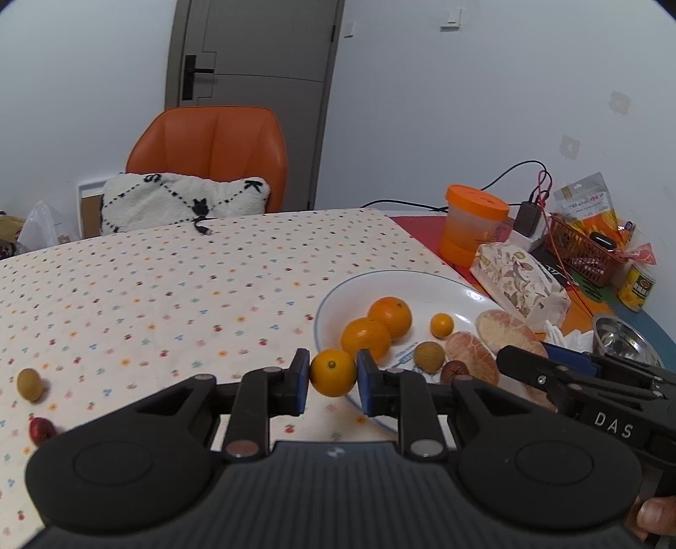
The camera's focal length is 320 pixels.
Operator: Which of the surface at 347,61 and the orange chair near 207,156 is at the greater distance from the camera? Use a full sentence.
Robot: Comparing the surface at 347,61 with the orange chair near 207,156, the object at greater depth is the surface at 347,61.
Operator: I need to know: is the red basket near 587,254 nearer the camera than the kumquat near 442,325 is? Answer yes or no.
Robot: no
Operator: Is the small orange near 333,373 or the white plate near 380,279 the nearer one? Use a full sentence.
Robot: The nearer to the camera, of the small orange near 333,373 and the white plate near 380,279, is the small orange.
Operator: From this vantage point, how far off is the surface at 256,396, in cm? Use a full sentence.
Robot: The z-distance from the camera to the surface at 256,396 is 8.5 centimetres.
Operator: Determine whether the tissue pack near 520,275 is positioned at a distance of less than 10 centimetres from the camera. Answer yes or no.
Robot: no
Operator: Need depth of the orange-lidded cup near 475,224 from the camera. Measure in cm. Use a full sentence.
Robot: The range from the camera to the orange-lidded cup near 475,224 is 41.1 centimetres.
